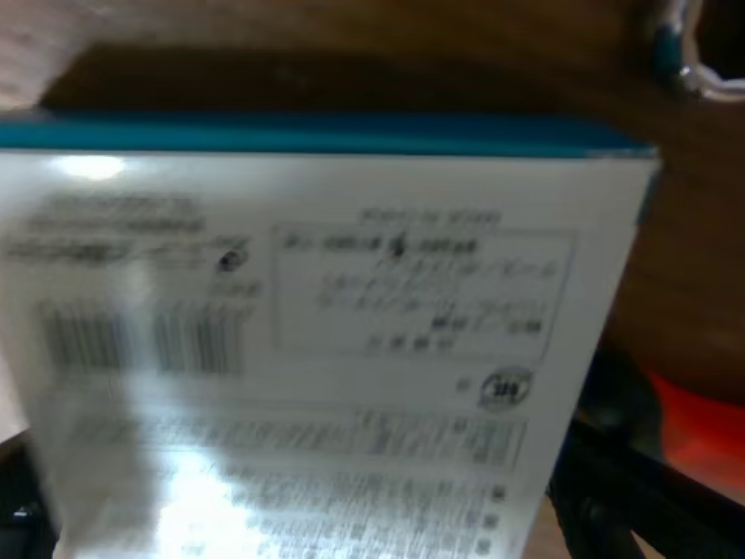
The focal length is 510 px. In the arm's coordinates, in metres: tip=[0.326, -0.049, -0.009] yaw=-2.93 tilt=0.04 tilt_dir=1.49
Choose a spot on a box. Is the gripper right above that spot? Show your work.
Box: at (292, 342)
Spot straight below the gripper: (300, 462)
Offset right in the picture ≈ 0.000 m
Offset up in the picture ≈ 0.038 m
Picture right, in the arm's axes = (cos(yaw), sin(yaw)) = (cos(-2.93), sin(-2.93)) = (-0.978, -0.210)
Picture up, in the arm's axes = (-sin(yaw), cos(yaw)) = (0.210, -0.978)
Move = offset right · picture right + offset up · picture up = 0.000 · (-0.978, -0.210) + 0.038 · (0.210, -0.978) = (0.008, -0.037) m
New position = tip + move = (0.326, -0.049) + (0.008, -0.037) = (0.334, -0.086) m
Distance to move = √(0.008² + (-0.037)²) = 0.038 m
Lined up (within 0.02 m)? 0.038 ≥ 0.02, so no
